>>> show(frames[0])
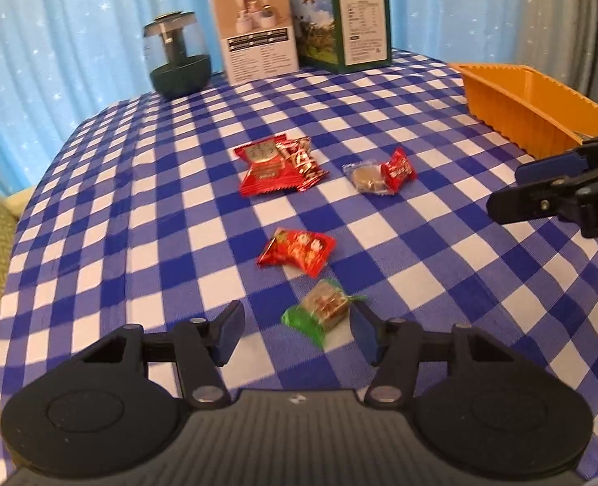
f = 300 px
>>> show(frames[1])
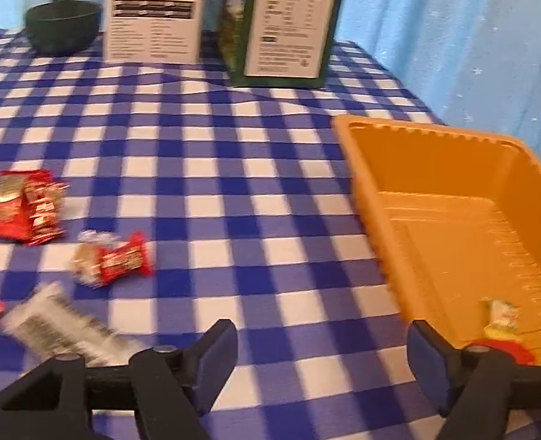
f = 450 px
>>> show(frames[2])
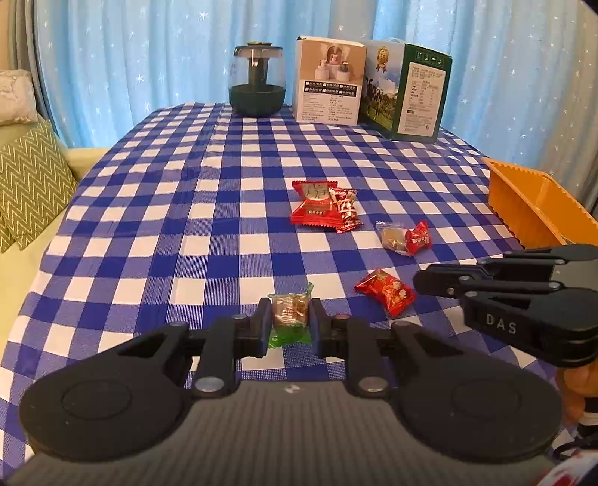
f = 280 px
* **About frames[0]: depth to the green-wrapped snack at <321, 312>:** 0.157 m
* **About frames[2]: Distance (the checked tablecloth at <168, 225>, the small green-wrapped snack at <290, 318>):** 0.189 m
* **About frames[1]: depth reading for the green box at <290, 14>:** 0.494 m
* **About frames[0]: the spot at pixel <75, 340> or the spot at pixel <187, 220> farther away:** the spot at pixel <187, 220>
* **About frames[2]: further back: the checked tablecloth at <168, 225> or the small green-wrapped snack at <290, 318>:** the checked tablecloth
